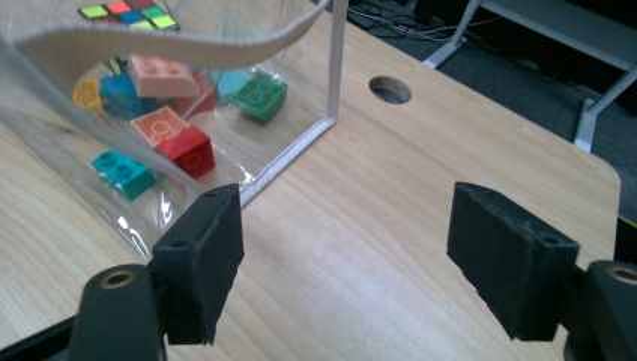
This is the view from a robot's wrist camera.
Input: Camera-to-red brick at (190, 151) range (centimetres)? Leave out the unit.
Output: 22.8
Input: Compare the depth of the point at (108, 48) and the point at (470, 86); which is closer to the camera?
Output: point at (108, 48)
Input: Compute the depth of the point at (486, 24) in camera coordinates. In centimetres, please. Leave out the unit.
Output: 180.8
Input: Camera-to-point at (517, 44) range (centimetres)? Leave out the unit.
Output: 180.9
